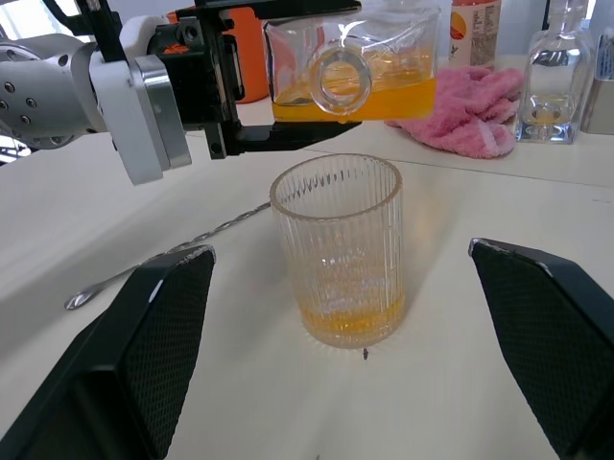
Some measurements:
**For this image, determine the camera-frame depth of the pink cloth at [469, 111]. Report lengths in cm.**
40.5 centimeters

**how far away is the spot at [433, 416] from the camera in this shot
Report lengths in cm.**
18.0 centimeters

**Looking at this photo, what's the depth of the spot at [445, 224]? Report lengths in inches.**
11.7 inches

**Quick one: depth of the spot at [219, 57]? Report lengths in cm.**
18.9 centimeters

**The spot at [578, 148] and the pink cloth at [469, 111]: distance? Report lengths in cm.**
11.0 centimeters

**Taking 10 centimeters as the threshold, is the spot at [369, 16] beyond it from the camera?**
yes

